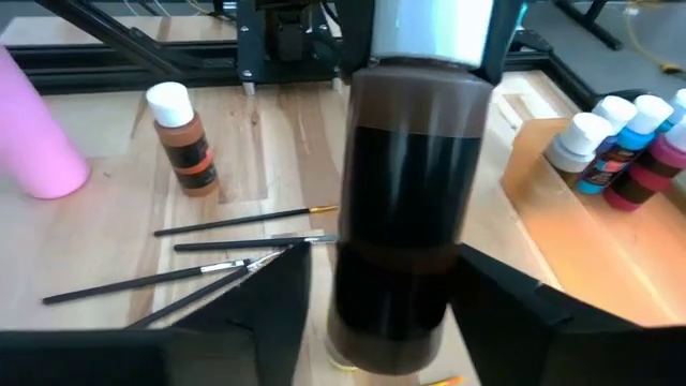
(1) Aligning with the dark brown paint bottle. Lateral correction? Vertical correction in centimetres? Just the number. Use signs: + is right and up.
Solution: 0.4, 2.8
